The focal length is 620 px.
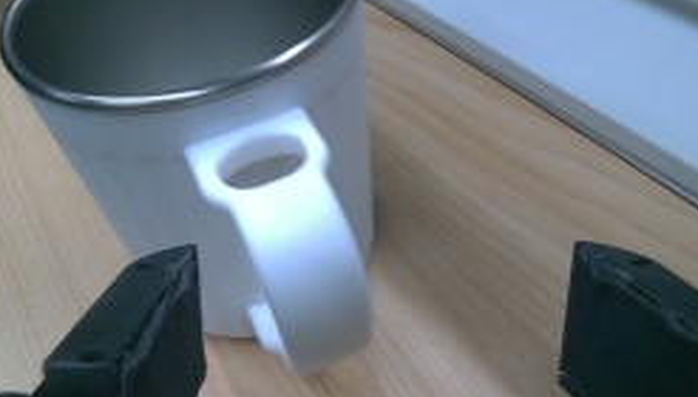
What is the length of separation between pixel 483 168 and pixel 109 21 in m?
0.142

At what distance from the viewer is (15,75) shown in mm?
131

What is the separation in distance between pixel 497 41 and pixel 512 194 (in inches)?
2.98

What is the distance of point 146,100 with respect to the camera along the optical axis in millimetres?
122

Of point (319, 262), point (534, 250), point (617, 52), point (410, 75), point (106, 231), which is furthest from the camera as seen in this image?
point (410, 75)

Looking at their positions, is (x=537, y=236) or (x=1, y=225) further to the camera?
(x=1, y=225)

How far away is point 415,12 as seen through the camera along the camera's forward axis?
29.8cm

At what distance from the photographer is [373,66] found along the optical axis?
0.956 feet

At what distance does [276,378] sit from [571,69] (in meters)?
0.167

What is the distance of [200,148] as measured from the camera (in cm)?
12.9

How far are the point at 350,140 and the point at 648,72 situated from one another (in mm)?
150

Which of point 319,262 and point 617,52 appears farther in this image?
point 617,52

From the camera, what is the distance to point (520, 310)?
0.197 meters

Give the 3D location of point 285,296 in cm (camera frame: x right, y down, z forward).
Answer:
(-1.2, 1.9, 11.9)

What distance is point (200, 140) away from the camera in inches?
5.08

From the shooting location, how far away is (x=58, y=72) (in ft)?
0.512

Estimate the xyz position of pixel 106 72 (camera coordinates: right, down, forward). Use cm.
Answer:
(-6.8, -3.5, 17.4)

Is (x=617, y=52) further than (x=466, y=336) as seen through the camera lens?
Yes

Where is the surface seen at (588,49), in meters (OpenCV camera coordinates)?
(0.098, -0.061, 0.259)

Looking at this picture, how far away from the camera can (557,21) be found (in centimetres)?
27.4

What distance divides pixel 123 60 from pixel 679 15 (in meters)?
0.226

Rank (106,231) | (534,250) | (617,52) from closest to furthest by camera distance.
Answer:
(534,250)
(106,231)
(617,52)

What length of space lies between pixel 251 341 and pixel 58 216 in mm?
103
